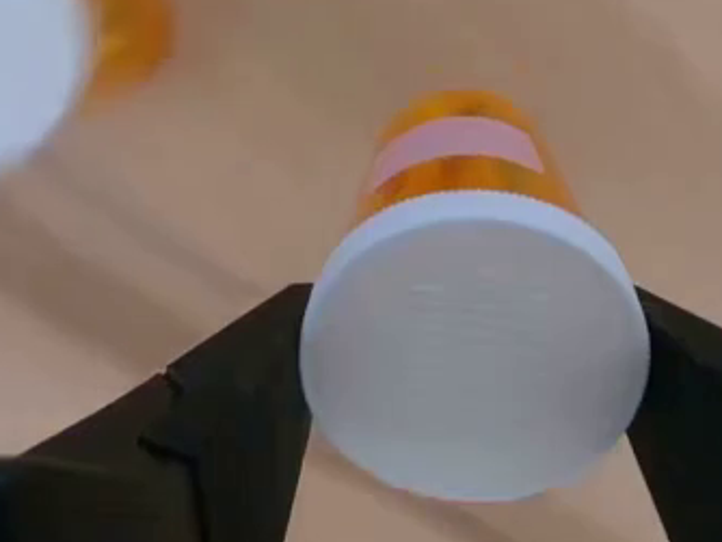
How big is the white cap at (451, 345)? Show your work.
Actual span ~ 4.4 cm
Edges: (301, 345), (647, 345)
Span in the image = 647 - 301 = 346 px
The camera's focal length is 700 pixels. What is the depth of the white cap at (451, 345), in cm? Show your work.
Depth = focal length * actual span / span in the image = 700 * 4.4 / 346 = 8.9 cm
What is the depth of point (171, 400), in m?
0.067
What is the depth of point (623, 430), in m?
0.091
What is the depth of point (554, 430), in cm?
9.0
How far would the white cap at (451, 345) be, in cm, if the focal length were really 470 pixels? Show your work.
Depth = focal length * actual span / span in the image = 470 * 4.4 / 346 = 6.0 cm
